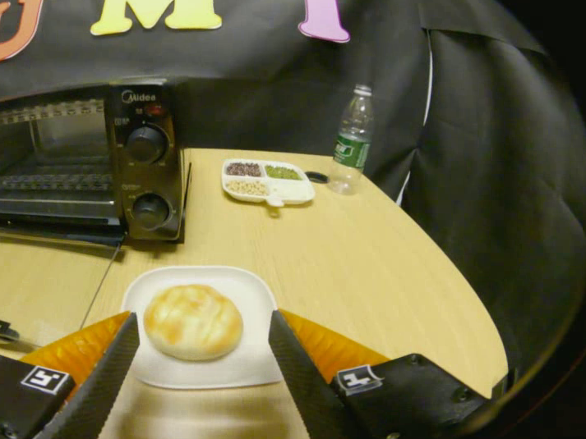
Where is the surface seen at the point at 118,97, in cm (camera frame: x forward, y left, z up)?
(16.5, 14.0, 12.4)

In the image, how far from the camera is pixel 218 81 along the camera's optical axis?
0.556 m

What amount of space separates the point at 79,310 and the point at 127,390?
0.355 ft

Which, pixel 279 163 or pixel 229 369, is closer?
pixel 229 369

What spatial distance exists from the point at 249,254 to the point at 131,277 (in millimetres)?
146

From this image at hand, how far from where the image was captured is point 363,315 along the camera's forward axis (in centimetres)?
27.5

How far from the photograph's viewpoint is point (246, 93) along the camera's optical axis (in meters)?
0.600

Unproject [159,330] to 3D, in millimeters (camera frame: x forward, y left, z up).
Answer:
(167, 96, -100)

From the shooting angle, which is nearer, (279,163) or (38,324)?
(38,324)

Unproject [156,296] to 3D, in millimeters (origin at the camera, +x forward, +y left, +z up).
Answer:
(192, 111, -77)

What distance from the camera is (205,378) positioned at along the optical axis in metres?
0.171

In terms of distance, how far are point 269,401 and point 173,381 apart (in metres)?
0.083

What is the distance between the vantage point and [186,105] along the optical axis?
557mm

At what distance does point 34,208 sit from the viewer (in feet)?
0.697

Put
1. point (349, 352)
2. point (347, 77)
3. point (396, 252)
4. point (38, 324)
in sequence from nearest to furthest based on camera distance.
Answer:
point (349, 352)
point (38, 324)
point (396, 252)
point (347, 77)

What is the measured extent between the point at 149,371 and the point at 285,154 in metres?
0.582

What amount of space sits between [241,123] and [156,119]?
48.1 cm

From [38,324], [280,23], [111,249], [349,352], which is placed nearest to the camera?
[349,352]

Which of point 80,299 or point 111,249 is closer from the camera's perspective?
point 80,299

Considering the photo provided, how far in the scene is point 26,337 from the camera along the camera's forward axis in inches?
4.82

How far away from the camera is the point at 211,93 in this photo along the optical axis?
1.858 feet

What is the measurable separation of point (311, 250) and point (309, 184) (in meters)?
0.171

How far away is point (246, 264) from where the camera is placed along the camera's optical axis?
30.4 cm
